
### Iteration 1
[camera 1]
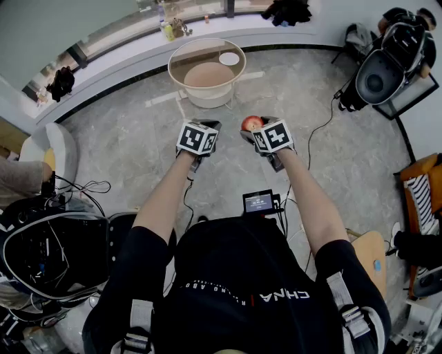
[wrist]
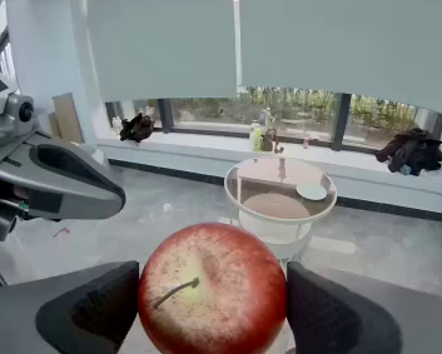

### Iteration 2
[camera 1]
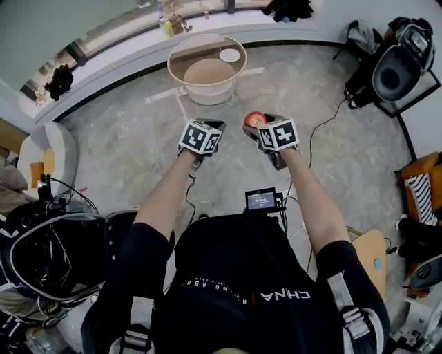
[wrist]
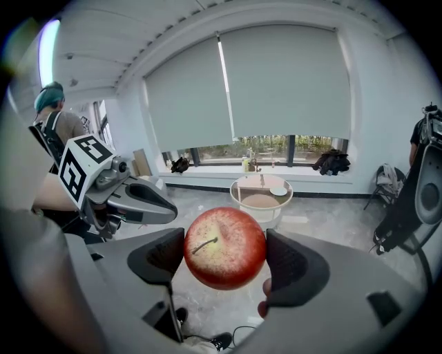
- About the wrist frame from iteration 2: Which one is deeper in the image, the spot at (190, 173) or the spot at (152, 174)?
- the spot at (152, 174)
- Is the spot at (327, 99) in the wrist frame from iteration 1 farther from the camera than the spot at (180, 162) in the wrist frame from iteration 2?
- no
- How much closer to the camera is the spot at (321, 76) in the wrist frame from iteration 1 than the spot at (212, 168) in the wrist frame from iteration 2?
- 0.69m
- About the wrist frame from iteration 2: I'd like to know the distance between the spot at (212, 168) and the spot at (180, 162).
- 0.71m
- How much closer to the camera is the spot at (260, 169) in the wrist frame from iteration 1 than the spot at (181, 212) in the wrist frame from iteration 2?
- 0.31m
